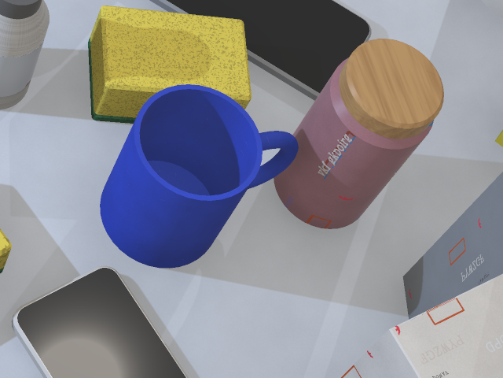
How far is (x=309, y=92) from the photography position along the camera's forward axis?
2.919ft

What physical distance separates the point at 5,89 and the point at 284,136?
0.163 m

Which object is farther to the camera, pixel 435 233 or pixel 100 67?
pixel 435 233

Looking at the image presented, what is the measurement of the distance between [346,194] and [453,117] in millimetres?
149

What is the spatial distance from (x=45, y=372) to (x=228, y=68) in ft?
0.703

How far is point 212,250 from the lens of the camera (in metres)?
0.821

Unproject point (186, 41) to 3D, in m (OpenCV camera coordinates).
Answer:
(-0.039, -0.088, 0.837)

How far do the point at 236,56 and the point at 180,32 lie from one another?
0.037m

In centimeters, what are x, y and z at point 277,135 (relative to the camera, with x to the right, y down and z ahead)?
(1.4, -3.0, 78.1)

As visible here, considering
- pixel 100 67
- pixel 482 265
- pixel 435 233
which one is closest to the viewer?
pixel 482 265

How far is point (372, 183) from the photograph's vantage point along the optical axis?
0.800 meters

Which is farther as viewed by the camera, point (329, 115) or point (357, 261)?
point (357, 261)

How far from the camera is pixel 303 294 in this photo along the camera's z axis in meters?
0.826

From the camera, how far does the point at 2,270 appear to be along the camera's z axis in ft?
2.531

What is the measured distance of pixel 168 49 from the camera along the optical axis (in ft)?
2.723

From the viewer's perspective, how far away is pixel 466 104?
93.3 centimetres

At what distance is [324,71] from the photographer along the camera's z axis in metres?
0.898
